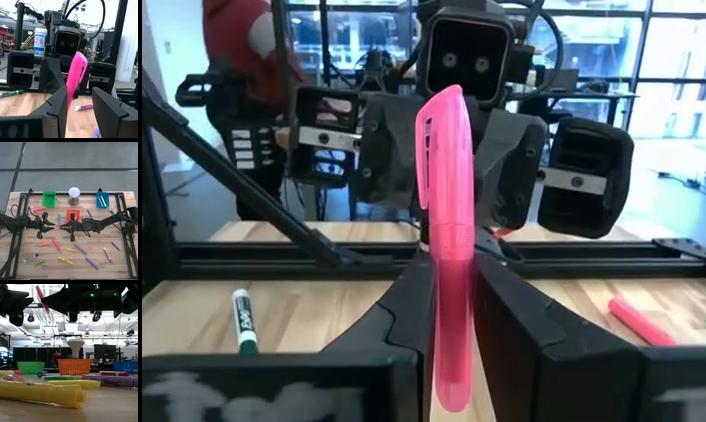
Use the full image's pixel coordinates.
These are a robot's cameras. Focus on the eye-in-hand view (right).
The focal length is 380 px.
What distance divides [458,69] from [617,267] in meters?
0.408

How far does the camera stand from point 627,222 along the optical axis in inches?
26.20

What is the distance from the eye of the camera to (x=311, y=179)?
0.223 m

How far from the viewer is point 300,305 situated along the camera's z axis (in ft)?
1.455

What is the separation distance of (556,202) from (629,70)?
5.036 meters

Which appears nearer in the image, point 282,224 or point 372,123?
point 372,123

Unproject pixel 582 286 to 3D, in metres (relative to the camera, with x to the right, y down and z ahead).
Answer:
(0.201, 0.096, 0.486)

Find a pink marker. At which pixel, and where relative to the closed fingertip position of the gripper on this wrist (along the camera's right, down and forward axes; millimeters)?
(443, 176), offset (-5, -27, -7)

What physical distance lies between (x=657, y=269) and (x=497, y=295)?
52.0 cm

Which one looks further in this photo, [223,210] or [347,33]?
[347,33]

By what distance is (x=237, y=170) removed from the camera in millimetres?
446

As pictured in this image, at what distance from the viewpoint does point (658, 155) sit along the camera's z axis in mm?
4213

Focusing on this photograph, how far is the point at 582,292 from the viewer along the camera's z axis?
1.557 ft

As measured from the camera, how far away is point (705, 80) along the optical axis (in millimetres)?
4179

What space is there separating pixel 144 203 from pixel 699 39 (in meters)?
5.402

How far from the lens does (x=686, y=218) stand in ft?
9.117

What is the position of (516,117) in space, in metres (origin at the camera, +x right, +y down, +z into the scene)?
(0.045, -0.046, 0.188)

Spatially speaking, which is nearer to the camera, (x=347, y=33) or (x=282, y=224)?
(x=282, y=224)
